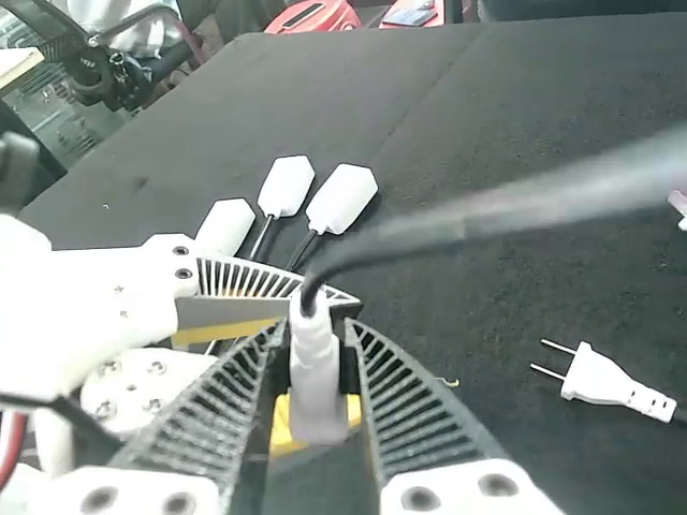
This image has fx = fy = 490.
The z-distance from the camera to pixel (268, 96) is 47.7 centimetres.
In camera coordinates, the white two-prong plug at (312, 376) has a depth of 11.1 centimetres.
Pixel (198, 119) is at a depth of 49.9 centimetres.
